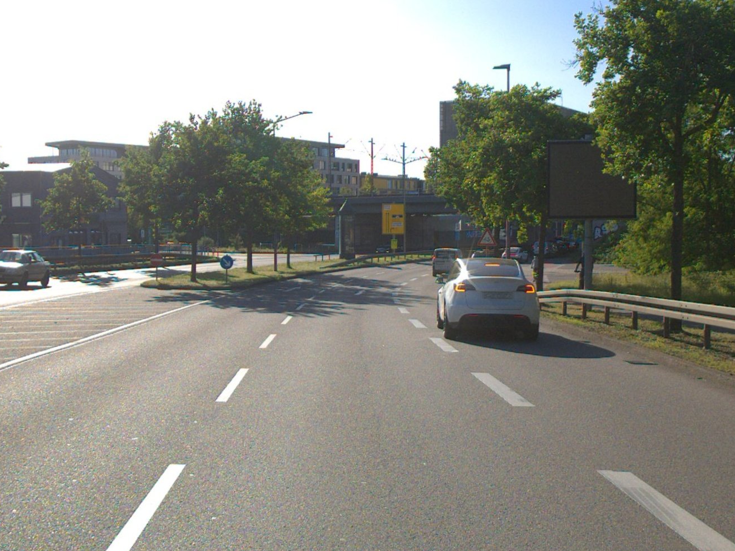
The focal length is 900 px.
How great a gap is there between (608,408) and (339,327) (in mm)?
11748

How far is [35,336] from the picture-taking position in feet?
56.6

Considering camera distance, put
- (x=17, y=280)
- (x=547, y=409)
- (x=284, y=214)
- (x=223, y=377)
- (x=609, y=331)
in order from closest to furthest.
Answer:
1. (x=547, y=409)
2. (x=223, y=377)
3. (x=609, y=331)
4. (x=17, y=280)
5. (x=284, y=214)

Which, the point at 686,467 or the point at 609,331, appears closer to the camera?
the point at 686,467

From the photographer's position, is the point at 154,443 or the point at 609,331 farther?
the point at 609,331

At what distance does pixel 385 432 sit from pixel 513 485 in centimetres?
205

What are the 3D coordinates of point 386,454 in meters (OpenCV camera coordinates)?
(0.15, 1.39, 7.38)

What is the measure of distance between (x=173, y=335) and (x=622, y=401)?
33.7 ft

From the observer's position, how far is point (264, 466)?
691cm

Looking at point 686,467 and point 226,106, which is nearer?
point 686,467

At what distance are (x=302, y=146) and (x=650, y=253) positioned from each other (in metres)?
21.6

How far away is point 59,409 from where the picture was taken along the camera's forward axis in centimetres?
916

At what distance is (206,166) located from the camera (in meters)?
40.8

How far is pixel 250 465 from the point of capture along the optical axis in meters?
6.84

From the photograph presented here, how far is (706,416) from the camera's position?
31.7ft

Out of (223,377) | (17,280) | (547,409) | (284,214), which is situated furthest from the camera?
(284,214)

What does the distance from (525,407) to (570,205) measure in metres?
16.7

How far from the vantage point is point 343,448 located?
760cm

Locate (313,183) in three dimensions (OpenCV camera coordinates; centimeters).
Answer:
(-381, -619, 6387)

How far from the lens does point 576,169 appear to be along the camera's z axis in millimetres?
25757

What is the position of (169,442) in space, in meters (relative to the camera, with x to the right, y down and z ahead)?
(-1.68, 1.35, 7.68)

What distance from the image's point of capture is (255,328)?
20395 mm

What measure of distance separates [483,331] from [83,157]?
4176 centimetres
